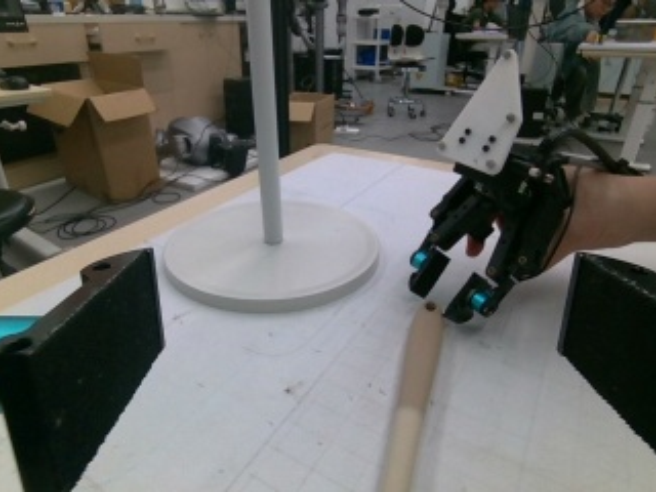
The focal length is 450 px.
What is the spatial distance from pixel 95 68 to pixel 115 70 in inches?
6.30

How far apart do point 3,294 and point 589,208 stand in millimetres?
471

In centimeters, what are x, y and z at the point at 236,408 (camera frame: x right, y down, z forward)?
(-5.5, 9.7, 26.3)

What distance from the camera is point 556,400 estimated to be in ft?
0.912

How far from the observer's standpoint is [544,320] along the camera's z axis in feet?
1.154

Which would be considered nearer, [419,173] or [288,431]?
[288,431]

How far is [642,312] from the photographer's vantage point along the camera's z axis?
2.95 inches

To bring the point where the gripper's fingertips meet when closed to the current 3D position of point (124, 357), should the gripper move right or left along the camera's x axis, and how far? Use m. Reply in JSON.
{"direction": "left", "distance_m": 0.043}

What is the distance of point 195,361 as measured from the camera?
298mm

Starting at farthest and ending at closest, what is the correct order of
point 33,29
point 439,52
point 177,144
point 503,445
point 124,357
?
1. point 439,52
2. point 177,144
3. point 33,29
4. point 503,445
5. point 124,357

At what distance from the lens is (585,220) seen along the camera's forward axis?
0.319 m

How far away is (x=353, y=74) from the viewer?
4.347 metres

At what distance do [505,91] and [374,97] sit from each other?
4171 mm

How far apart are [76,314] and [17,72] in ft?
8.501

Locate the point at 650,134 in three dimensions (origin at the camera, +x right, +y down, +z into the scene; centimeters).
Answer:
(251.9, -87.3, 351.9)

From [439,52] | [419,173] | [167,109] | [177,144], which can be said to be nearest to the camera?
[419,173]

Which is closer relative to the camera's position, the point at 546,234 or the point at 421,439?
the point at 421,439

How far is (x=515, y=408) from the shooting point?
27.1 centimetres

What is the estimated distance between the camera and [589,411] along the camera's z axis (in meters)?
0.271

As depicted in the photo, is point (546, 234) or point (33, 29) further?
point (33, 29)

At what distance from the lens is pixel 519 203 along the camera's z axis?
1.028ft

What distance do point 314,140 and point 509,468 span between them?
7.815 feet

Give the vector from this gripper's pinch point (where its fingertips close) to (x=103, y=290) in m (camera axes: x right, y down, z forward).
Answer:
(-0.044, 0.001, -0.042)

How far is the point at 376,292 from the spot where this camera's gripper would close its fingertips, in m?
0.275

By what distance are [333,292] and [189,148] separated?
7.652 ft

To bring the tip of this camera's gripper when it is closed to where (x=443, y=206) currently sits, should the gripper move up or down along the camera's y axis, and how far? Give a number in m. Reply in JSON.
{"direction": "up", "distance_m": 0.038}

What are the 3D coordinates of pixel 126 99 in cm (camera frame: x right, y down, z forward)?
(-92.5, -67.1, 199.0)
